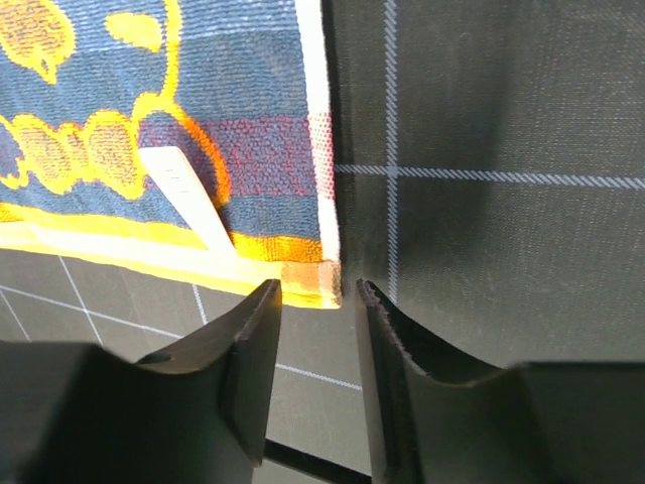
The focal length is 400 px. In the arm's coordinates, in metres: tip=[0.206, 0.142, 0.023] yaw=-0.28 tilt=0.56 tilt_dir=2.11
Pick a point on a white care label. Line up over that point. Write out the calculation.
White care label: at (166, 165)
Where the gripper would land: (325, 278)
Error right in the image ≈ -0.061 m
Error up in the image ≈ 0.041 m
Image right, in the arm's axes = (cos(yaw), sin(yaw)) = (cos(-0.28), sin(-0.28)) = (0.961, -0.276)
Image up, in the arm's axes = (-sin(yaw), cos(yaw)) = (0.276, 0.961)
Move = error right × image right + error up × image up = -0.061 × (0.961, -0.276) + 0.041 × (0.276, 0.961) = (-0.047, 0.056) m
Target = tip + move = (0.206, 0.142) + (-0.047, 0.056) = (0.159, 0.198) m
Length of the move = √((-0.047)² + 0.056²) = 0.073 m
Already lined up (within 0.02 m)? 0.073 ≥ 0.02, so no
